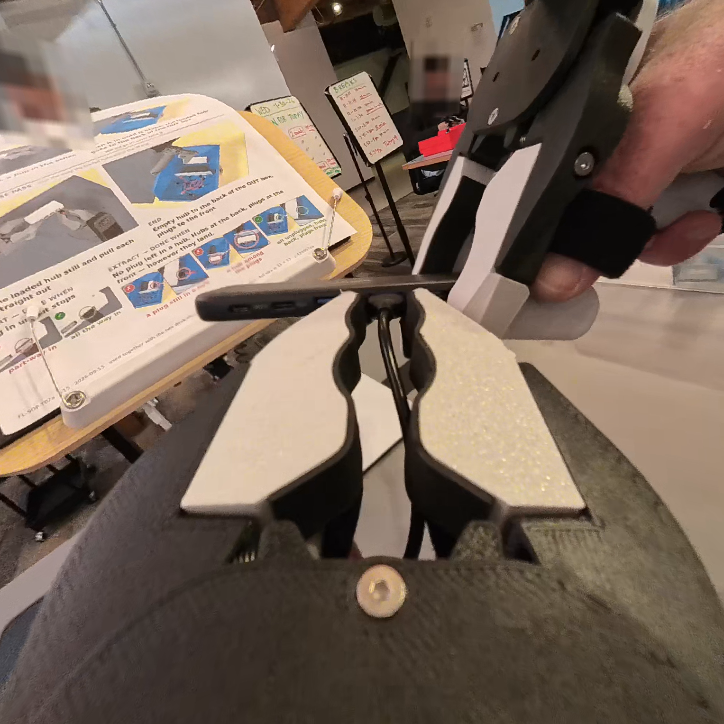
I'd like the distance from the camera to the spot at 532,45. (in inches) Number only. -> 4.6
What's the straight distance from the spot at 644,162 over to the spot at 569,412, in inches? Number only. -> 3.4
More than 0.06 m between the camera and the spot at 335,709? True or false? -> False
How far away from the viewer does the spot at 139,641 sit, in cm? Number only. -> 5.0
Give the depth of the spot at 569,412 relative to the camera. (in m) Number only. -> 0.078
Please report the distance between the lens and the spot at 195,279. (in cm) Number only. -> 30.2
